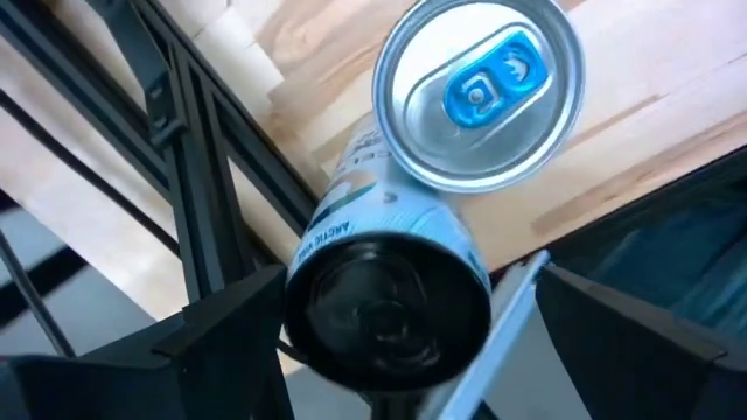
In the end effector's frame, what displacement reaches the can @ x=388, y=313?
0.3 inches to the left / 0.1 inches down / 0.5 inches back
